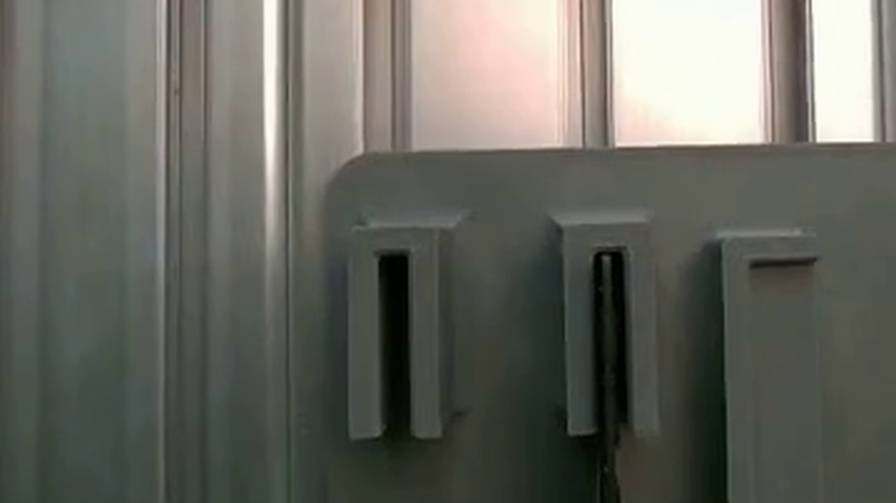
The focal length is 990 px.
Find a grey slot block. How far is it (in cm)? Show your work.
Position in the image: (767, 267)
Opposite edges: (726, 399), (821, 397)
Size in pixels = sqrt((821 - 726)^2 + (399 - 397)^2) = 95 px
True size: about 1.8 cm
Depth = focal length * true size / size in pixels = 990 * 1.8 / 95 = 18.8 cm
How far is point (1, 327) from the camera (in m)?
0.192
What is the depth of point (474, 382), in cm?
18.6
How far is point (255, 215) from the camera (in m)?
0.193
